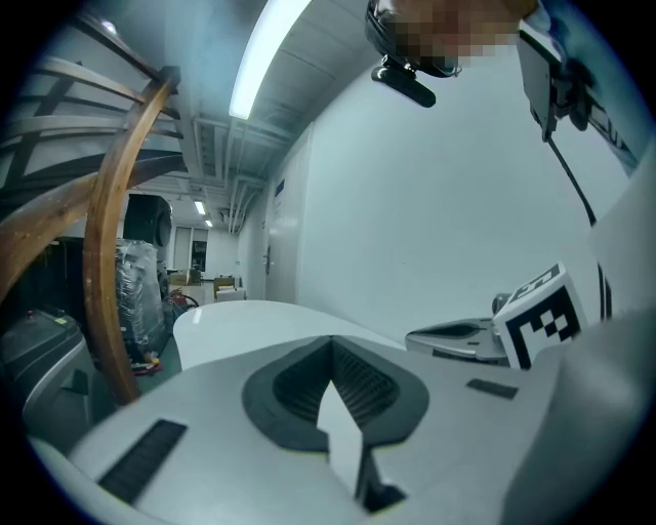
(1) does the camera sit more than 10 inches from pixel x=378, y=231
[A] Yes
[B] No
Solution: [A]
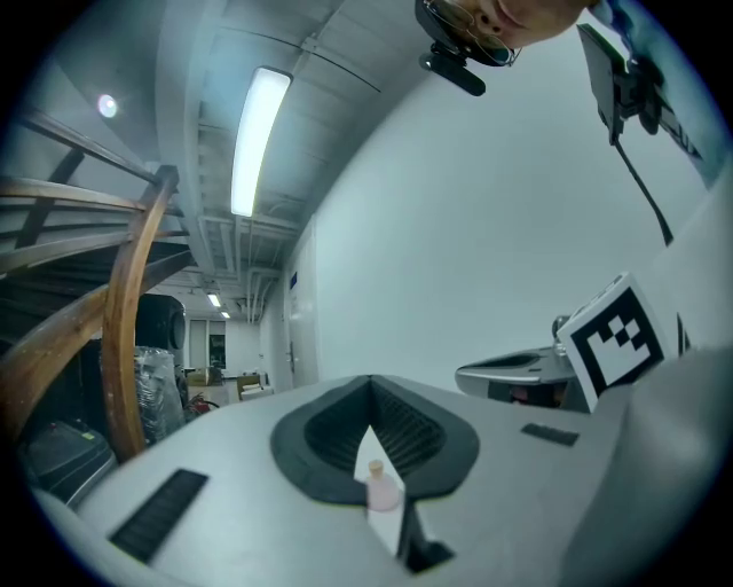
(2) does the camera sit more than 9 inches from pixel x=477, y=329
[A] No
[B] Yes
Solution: [B]
